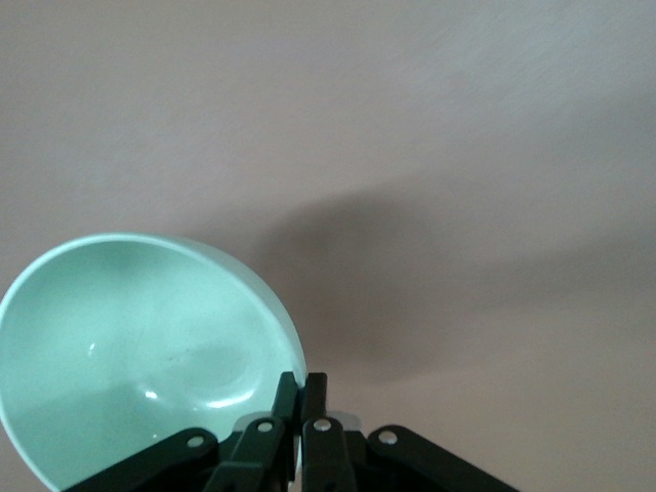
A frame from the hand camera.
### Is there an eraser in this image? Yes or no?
no

### Is a green bowl in the frame? Yes or no?
yes

